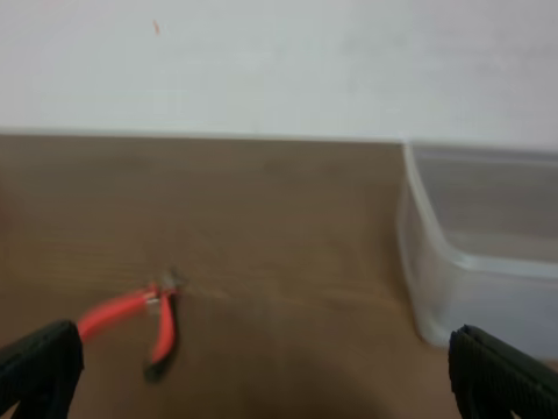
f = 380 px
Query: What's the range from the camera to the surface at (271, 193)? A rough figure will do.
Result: Approximately 0.48 meters.
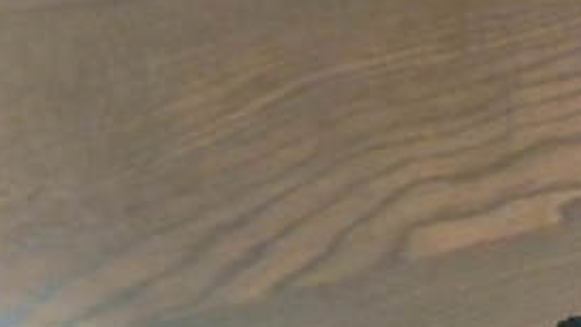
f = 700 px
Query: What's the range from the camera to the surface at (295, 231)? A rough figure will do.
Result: Approximately 0.42 meters.
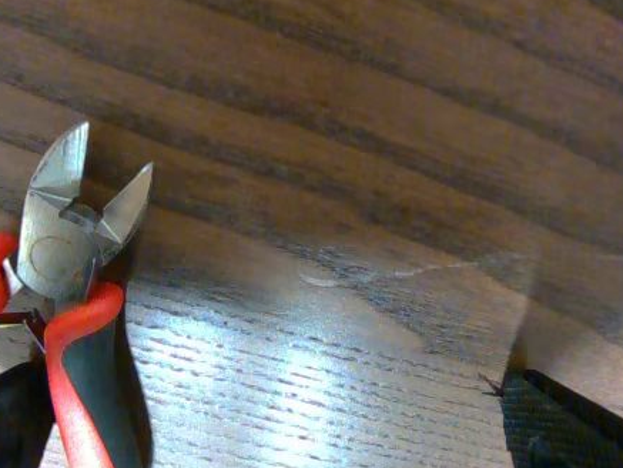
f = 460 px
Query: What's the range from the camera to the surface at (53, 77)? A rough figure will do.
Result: Approximately 0.07 meters.
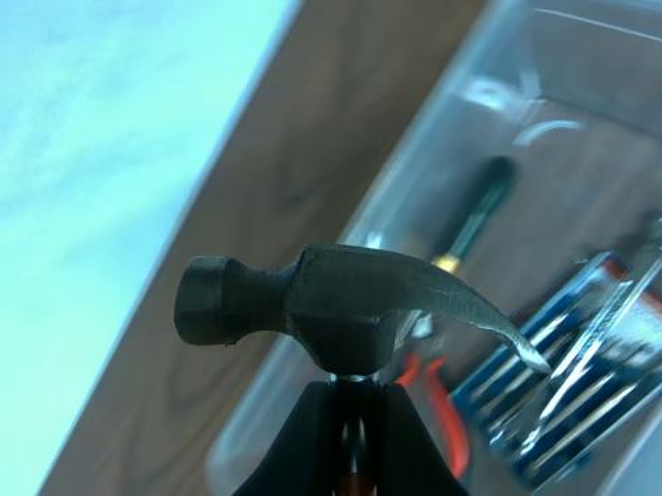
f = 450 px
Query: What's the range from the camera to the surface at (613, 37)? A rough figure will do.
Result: Approximately 0.20 meters.
